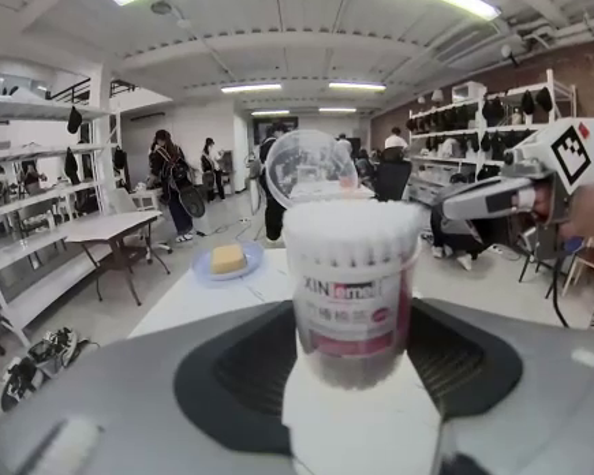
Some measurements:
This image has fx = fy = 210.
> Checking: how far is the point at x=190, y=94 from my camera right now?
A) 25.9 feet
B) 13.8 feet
B)
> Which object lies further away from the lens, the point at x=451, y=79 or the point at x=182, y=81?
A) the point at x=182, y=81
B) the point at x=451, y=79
A)
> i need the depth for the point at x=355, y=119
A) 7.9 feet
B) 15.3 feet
B)
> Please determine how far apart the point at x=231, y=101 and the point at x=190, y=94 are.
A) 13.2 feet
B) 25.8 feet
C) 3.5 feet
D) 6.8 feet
C)
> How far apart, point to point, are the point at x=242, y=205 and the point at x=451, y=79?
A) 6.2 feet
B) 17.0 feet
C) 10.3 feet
B)
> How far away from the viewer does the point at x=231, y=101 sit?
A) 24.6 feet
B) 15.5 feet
B)
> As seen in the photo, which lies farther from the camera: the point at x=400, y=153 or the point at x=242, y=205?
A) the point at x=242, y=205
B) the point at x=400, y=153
A)
